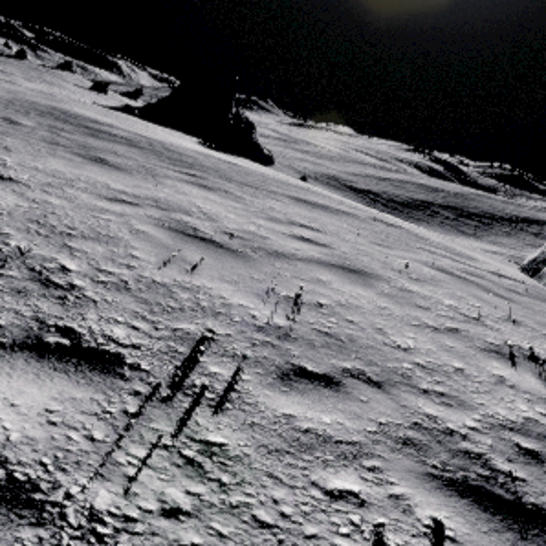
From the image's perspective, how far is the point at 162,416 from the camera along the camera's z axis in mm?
2704

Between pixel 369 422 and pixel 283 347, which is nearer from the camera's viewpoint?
pixel 369 422

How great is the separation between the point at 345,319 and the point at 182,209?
3.29m

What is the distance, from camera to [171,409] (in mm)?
2791

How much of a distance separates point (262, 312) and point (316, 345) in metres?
0.55

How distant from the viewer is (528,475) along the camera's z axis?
3179 mm

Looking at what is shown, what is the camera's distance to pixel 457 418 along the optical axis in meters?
3.61

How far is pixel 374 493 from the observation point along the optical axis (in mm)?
2592

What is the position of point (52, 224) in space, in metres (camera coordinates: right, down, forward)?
(-1.90, -0.44, 5.13)

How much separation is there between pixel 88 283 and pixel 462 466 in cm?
260

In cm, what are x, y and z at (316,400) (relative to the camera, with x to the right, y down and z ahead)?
(24, 69, 334)

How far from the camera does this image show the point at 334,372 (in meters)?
3.76

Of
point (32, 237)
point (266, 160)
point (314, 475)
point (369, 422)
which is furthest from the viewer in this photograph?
point (266, 160)

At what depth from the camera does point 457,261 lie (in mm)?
9955

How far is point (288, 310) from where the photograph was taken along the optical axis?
184 inches

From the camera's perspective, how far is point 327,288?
557 cm

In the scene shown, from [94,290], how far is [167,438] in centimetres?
171

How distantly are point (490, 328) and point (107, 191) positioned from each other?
4701 millimetres

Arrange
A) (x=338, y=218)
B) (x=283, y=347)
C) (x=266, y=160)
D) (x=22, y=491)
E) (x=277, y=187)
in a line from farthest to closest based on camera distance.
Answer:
1. (x=266, y=160)
2. (x=277, y=187)
3. (x=338, y=218)
4. (x=283, y=347)
5. (x=22, y=491)

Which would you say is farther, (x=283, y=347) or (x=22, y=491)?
(x=283, y=347)

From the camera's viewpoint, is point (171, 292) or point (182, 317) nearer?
point (182, 317)

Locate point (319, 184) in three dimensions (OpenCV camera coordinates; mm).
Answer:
(5167, -9883, 63056)

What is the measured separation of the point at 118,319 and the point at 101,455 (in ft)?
4.65
